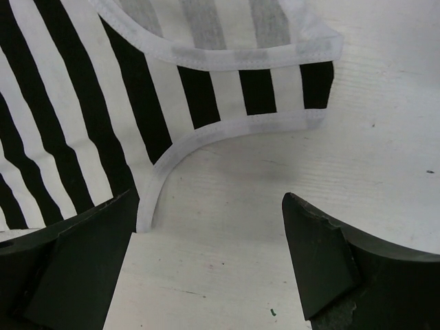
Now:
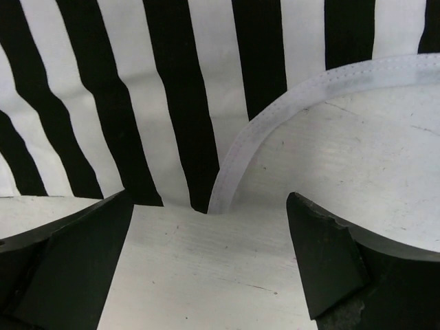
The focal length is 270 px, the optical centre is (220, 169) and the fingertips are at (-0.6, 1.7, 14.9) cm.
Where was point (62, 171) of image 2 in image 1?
[38, 209]
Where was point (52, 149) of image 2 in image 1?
[30, 194]
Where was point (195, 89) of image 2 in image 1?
[115, 148]
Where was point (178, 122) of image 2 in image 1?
[108, 170]
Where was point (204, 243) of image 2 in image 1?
[141, 257]
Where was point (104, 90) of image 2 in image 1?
[59, 152]
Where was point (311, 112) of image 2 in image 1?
[194, 156]
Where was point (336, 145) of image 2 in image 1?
[216, 177]
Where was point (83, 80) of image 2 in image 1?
[45, 147]
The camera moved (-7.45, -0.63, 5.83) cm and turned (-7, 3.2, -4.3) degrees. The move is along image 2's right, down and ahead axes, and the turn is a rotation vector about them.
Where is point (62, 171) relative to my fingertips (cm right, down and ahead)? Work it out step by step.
Match in image 1: (38, 209)
Lens distortion: small
With the camera's turn undone = (38, 209) rotated by (7, -3.2, 4.3) degrees = (15, 162)
Disparity in x = 15 − 62 = -47 px
Pixels from centre = 15 − 220 = -205 px
Depth = (focal length × move right − pixels from centre × move ahead) / disparity = (270 × (-7.45) − (-205) × 5.83) / (-47) = (-2011.5 − (-1195.15)) / (-47) = -816.35 / (-47) = 17.4 cm
Right of the camera = (x − centre x) × depth / focal length = (62 − 220) × 17.4 / 270 = -10.2 cm
Down from the camera = (y − centre y) × depth / focal length = (171 − 169) × 17.4 / 270 = 0.1 cm
From the fingertips = (right, down, depth) − fingertips = (-10.2, 0.1, 17.4) − (-0.6, 1.7, 14.9) = (-9.6, -1.6, 2.5) cm
If I closed now, would that point be between the fingertips? no
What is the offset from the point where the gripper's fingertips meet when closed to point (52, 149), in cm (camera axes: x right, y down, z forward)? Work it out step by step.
Match in image 1: (30, 194)
Lens distortion: small
With the camera's turn undone = (30, 194) rotated by (7, -3.2, 4.3) degrees = (6, 146)
Disparity in x = 6 − 52 = -46 px
Pixels from centre = 6 − 220 = -214 px
Depth = (focal length × move right − pixels from centre × move ahead) / disparity = (270 × (-7.45) − (-214) × 5.83) / (-46) = (-2011.5 − (-1247.62)) / (-46) = -763.88 / (-46) = 16.6 cm
Right of the camera = (x − centre x) × depth / focal length = (52 − 220) × 16.6 / 270 = -10.3 cm
Down from the camera = (y − centre y) × depth / focal length = (149 − 169) × 16.6 / 270 = -1.2 cm
From the fingertips = (right, down, depth) − fingertips = (-10.3, -1.2, 16.6) − (-0.6, 1.7, 14.9) = (-9.7, -2.9, 1.7) cm
If I closed now, would that point be between the fingertips? no
